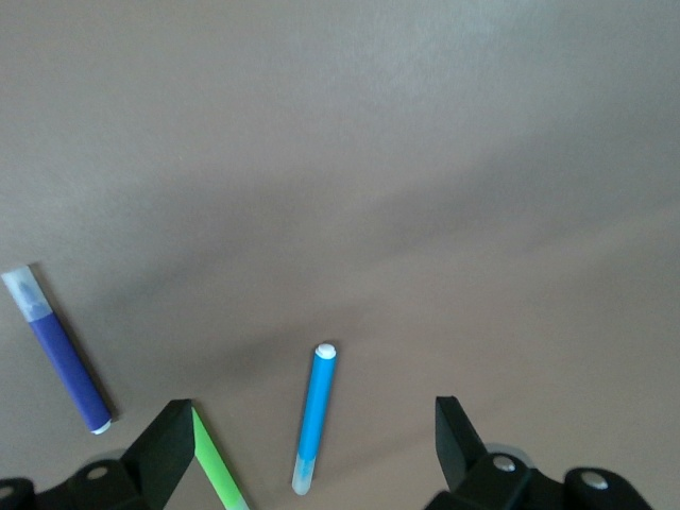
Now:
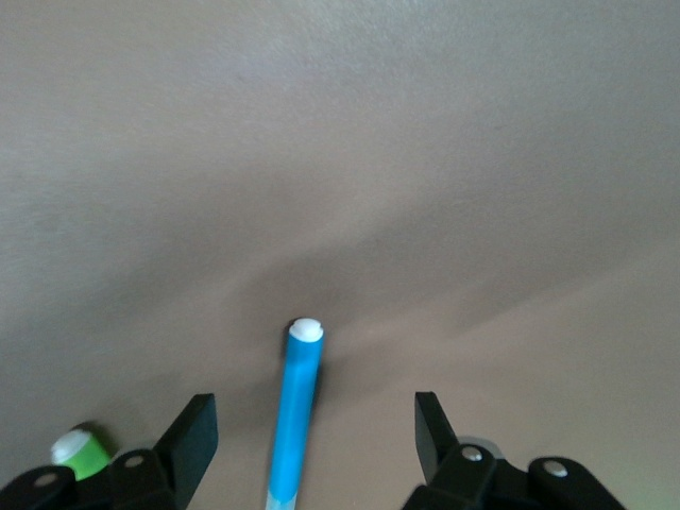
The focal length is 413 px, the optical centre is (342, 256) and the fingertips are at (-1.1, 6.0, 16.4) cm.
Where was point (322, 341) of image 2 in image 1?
[336, 357]
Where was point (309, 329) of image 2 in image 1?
[327, 351]
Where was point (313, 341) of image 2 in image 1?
[331, 358]
